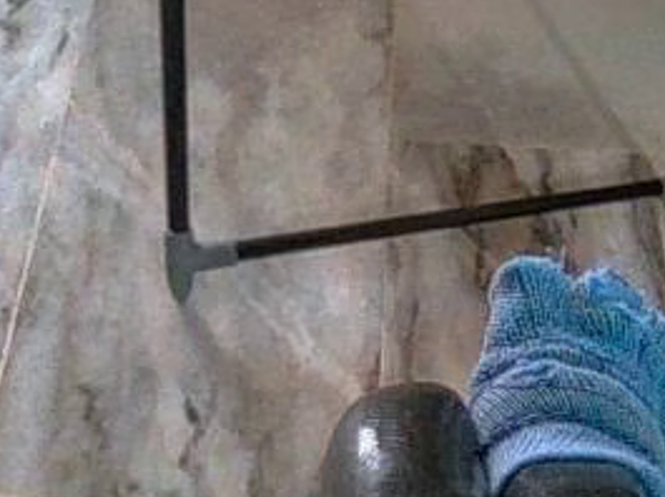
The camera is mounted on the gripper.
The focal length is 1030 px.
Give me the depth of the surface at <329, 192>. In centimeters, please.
97.9

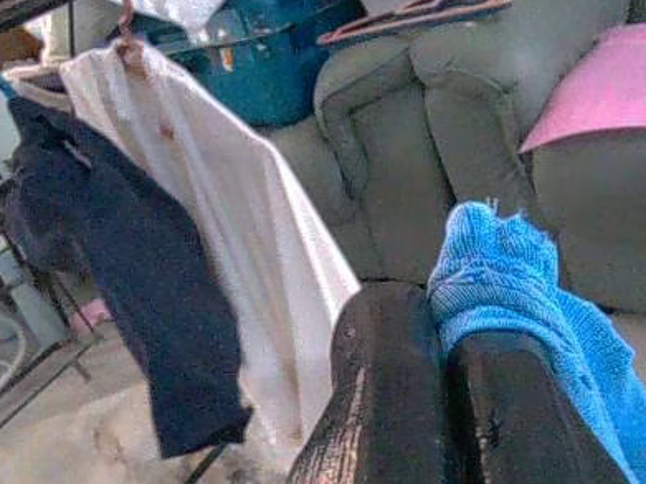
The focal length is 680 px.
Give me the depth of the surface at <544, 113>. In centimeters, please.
103.4

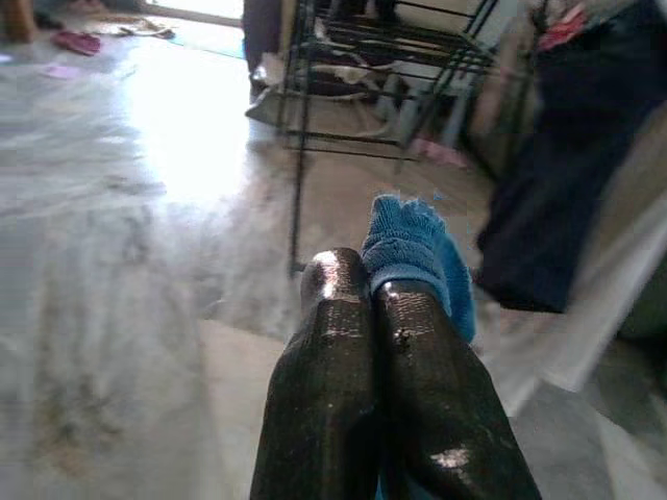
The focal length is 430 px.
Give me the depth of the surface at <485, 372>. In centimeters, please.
6.4

